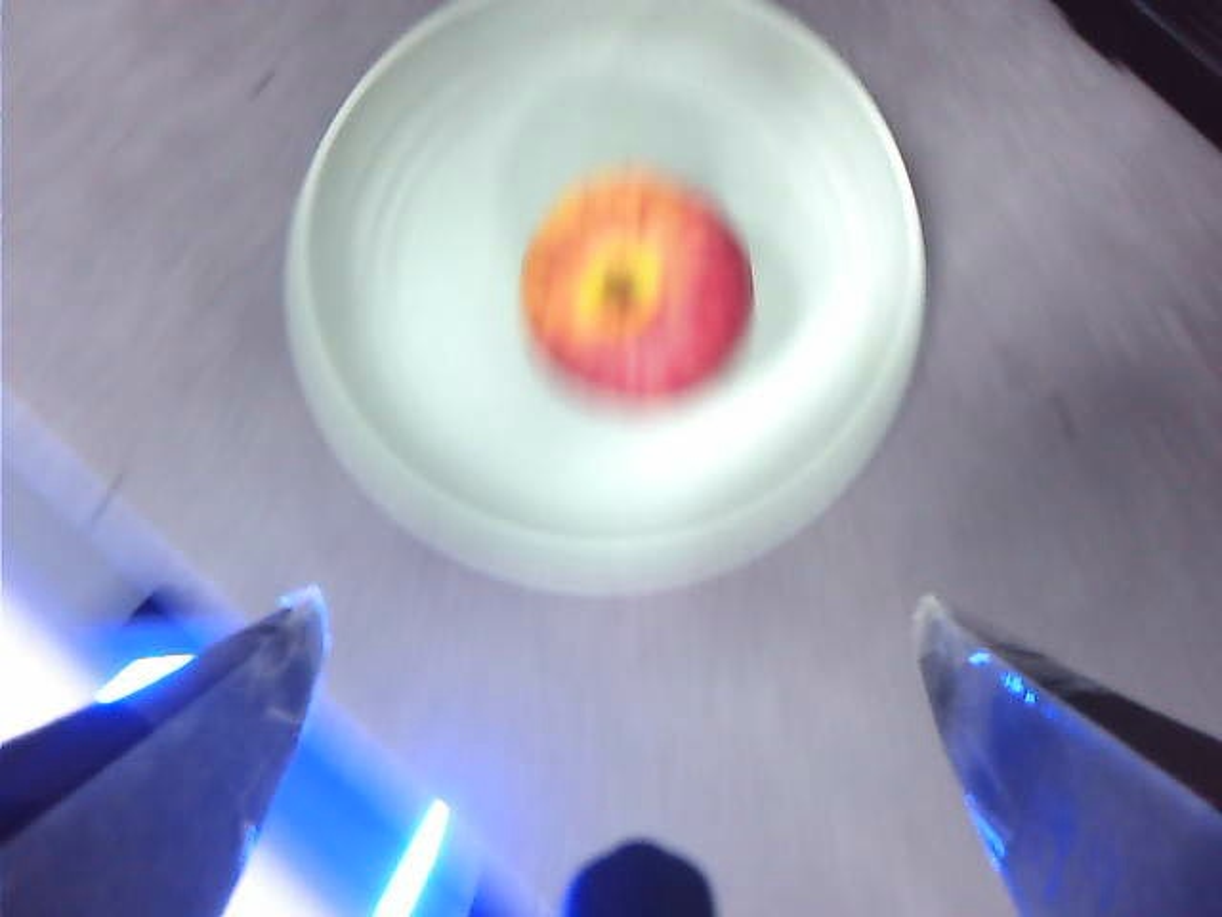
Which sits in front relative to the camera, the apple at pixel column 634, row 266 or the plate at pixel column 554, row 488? The apple is in front.
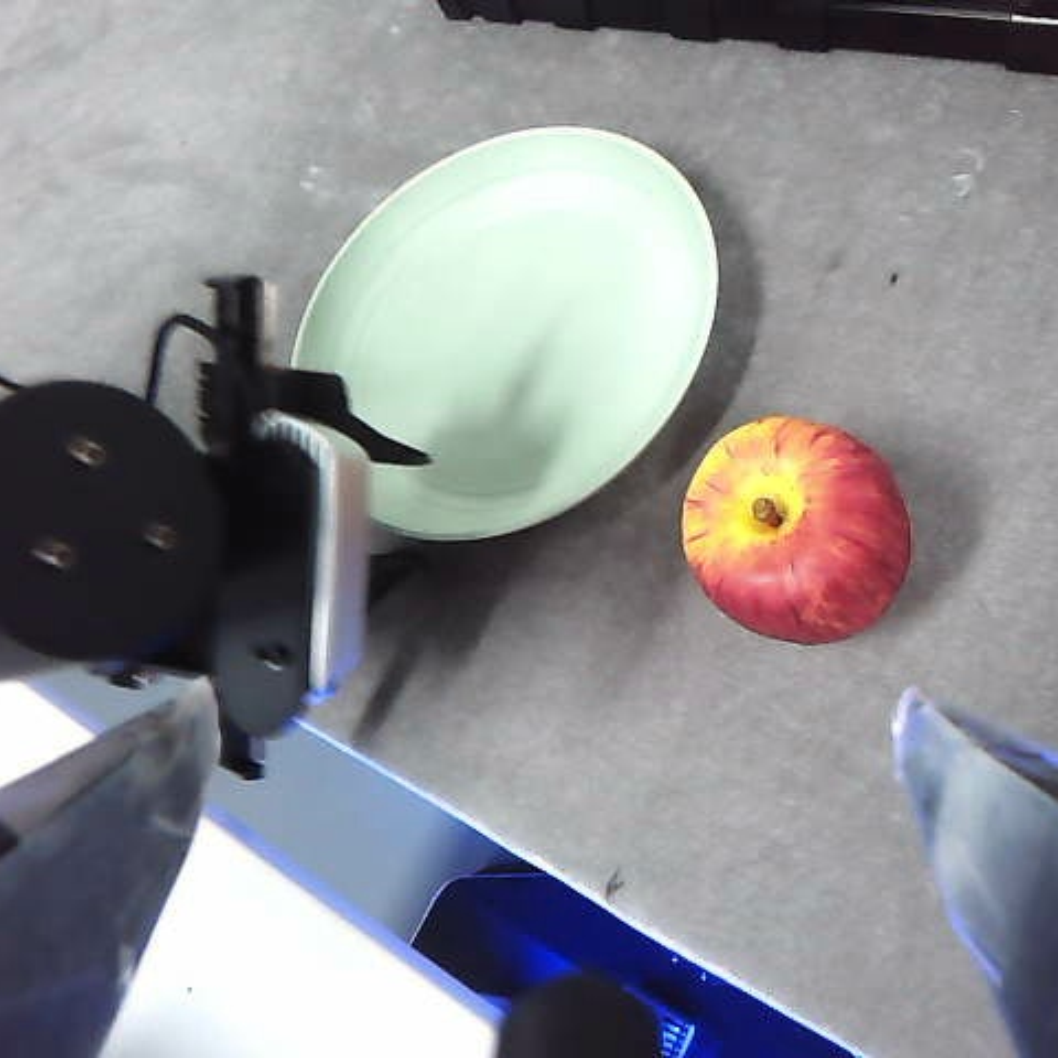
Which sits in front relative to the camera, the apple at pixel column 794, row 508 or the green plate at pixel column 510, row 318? The apple is in front.
